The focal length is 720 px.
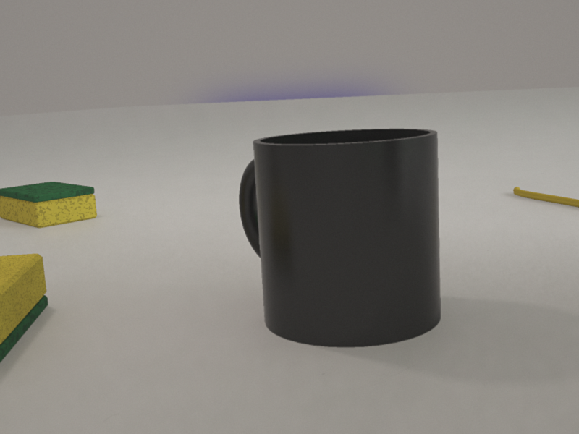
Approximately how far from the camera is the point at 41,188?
25.27 inches

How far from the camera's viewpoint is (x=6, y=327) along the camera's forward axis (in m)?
0.31

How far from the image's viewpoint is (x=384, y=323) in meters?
0.29

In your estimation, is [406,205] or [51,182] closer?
[406,205]

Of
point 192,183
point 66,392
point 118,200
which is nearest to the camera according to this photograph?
point 66,392

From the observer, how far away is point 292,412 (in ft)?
0.78

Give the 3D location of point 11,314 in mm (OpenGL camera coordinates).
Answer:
(-122, -43, -313)

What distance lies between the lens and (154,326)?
33.2 centimetres

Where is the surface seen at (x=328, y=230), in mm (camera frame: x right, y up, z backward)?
(16, -5, -285)

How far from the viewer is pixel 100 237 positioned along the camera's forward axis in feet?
1.80

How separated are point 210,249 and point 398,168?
0.23 meters

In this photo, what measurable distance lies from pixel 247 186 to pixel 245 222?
19 mm

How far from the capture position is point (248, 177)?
0.37 metres

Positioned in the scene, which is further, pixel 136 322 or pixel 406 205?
pixel 136 322

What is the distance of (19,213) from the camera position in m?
0.62

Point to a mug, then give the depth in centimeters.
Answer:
(346, 234), 28.4 centimeters

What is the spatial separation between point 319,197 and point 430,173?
50 millimetres

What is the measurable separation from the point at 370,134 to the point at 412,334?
0.10 metres
